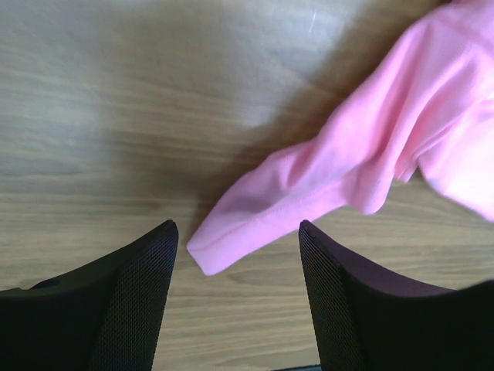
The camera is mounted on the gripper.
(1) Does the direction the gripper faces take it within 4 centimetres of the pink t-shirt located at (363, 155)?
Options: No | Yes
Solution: No
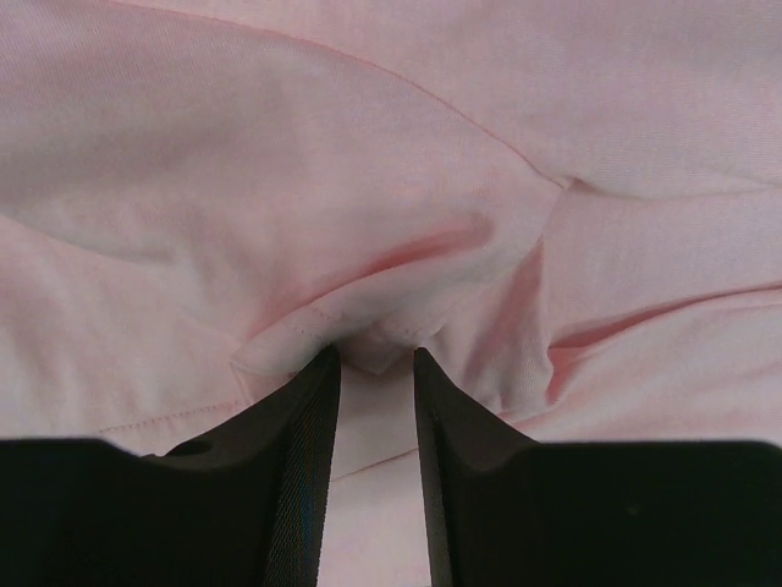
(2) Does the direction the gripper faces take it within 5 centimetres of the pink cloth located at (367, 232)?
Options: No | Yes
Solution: Yes
